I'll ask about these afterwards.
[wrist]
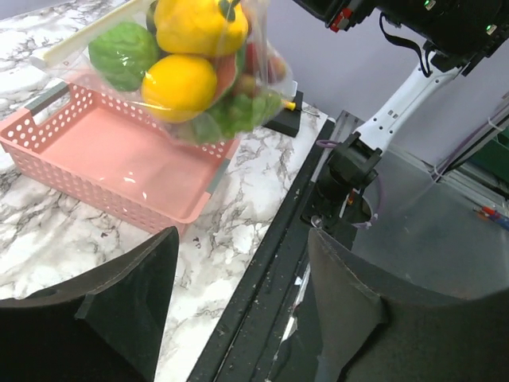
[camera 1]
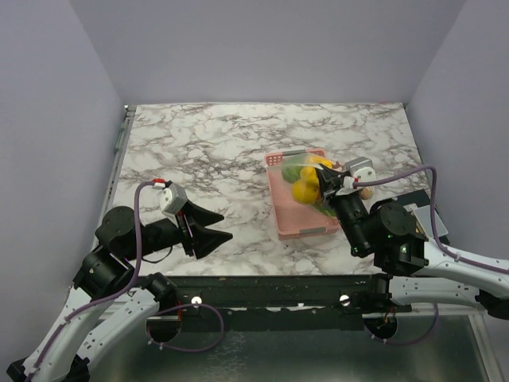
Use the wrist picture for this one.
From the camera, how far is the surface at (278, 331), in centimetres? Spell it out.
Forty-six centimetres.
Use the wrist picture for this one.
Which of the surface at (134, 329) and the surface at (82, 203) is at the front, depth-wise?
The surface at (134, 329).
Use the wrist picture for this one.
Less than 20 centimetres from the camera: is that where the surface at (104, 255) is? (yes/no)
No.
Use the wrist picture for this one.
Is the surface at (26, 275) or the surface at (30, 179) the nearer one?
The surface at (26, 275).
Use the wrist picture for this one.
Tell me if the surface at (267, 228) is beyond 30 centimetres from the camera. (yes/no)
Yes.
